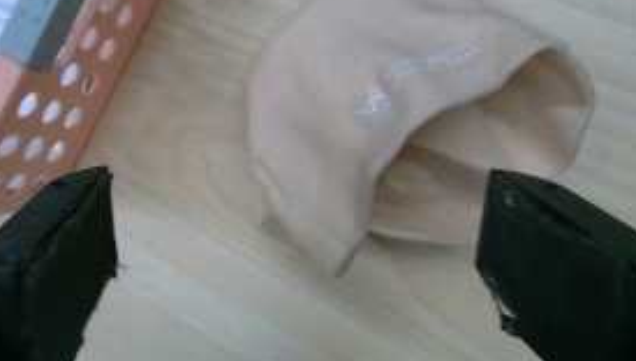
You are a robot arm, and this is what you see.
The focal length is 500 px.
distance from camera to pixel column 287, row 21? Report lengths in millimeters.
194mm
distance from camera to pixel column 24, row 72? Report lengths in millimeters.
128mm
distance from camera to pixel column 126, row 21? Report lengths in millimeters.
192mm
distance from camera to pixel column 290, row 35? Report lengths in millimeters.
188mm
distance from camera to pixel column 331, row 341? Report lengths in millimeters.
202mm
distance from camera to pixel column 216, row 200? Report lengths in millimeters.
206mm
